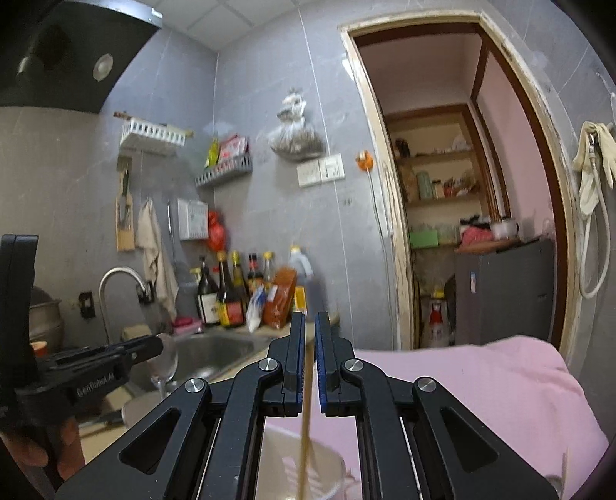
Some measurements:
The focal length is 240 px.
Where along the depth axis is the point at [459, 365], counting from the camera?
0.31 metres
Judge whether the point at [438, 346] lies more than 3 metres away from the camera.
No
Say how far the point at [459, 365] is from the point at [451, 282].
1.34 metres
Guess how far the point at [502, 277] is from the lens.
0.81 metres
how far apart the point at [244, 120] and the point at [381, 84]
1.45 metres
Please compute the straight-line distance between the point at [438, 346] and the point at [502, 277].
0.82 metres
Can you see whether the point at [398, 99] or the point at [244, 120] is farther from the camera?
The point at [398, 99]
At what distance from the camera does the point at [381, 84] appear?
1.59 metres
